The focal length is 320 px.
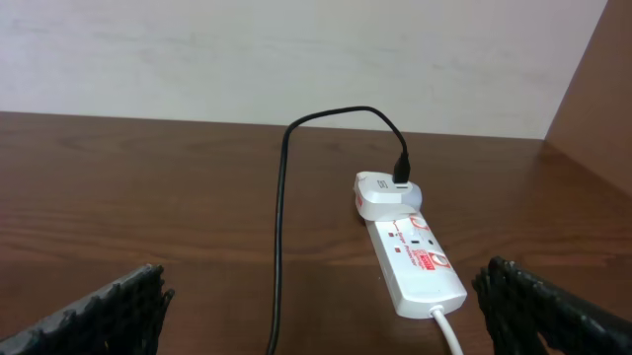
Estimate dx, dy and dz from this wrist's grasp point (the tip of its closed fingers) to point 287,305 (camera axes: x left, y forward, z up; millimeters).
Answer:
(22, 184, -78)

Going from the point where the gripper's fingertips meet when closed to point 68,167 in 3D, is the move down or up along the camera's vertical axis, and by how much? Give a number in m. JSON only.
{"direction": "up", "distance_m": 0.047}

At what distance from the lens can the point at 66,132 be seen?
511 millimetres

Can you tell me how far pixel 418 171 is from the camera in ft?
1.653

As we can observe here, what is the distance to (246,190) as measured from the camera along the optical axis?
41.9 cm

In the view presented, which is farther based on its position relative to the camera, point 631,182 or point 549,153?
point 549,153

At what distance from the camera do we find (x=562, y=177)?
0.533m

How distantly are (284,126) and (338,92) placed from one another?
119 millimetres

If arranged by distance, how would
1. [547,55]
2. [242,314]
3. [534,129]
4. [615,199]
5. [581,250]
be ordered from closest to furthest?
[242,314] < [581,250] < [615,199] < [547,55] < [534,129]

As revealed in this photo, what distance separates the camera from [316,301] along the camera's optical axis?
28.5 cm

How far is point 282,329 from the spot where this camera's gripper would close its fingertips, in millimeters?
189

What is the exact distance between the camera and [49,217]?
0.345 meters

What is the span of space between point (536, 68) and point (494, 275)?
0.677 metres

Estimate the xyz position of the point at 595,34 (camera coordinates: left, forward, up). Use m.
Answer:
(-0.503, 0.565, 0.253)

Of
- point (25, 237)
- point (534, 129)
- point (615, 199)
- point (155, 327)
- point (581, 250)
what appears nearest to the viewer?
point (155, 327)

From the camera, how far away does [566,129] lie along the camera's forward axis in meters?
0.619

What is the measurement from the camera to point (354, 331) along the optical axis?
26.2cm

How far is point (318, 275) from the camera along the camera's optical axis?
0.310m

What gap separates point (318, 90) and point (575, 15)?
0.464 meters

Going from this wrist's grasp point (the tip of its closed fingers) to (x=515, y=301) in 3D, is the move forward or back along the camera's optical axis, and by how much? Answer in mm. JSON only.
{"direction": "back", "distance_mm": 18}

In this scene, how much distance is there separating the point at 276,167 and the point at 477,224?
0.280 m

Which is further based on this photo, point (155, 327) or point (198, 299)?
point (198, 299)

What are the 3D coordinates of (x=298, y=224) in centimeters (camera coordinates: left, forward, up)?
(1.7, 37.2, -5.6)

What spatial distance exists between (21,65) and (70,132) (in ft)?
0.465

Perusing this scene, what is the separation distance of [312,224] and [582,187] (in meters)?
0.451

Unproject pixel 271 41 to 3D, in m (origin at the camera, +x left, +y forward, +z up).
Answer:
(0.071, 0.539, 0.227)

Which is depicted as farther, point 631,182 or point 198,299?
point 631,182
